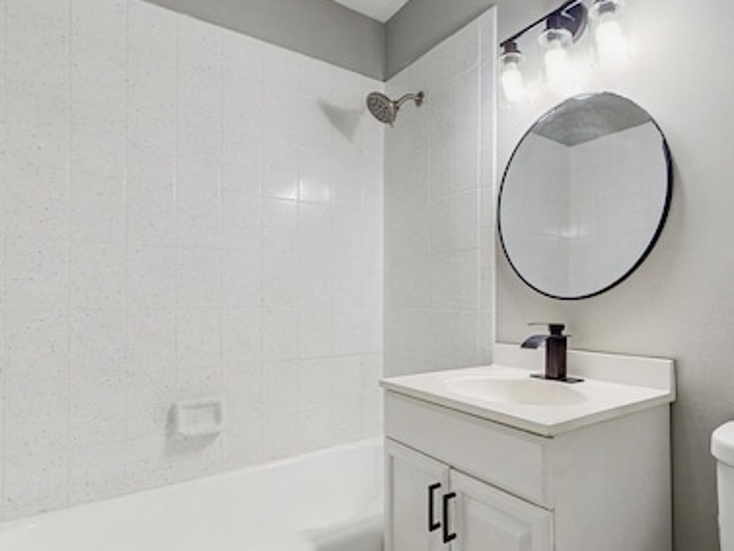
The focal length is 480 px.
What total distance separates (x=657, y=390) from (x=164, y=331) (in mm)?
1651

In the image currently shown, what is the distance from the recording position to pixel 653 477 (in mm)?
1031

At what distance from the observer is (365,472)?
213 centimetres

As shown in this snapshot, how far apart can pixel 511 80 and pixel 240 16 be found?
3.80 ft

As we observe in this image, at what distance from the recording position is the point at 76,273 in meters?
1.76

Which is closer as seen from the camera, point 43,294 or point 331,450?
point 43,294

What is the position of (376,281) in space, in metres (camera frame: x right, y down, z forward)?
(0.07, 0.03, 2.33)

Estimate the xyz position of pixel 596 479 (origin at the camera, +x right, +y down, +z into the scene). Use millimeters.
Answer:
(498, 442, 936)

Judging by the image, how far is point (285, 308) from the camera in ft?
6.89

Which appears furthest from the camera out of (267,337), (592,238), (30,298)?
(267,337)

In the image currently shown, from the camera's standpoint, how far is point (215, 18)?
202 cm

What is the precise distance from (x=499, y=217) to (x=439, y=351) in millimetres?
618

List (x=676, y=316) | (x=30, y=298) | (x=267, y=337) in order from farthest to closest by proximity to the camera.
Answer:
(x=267, y=337), (x=30, y=298), (x=676, y=316)

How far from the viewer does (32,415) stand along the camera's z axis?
5.52 feet

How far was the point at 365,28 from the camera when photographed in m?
2.36

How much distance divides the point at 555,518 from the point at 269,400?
138 cm

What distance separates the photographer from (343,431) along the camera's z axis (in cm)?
218

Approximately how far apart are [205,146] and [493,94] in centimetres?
110

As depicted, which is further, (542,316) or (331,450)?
(331,450)

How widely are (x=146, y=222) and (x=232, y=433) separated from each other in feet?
2.78

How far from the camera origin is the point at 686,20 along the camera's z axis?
111 centimetres

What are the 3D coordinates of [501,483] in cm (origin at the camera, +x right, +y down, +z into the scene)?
(30, 46, 99)

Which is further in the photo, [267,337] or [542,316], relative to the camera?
[267,337]
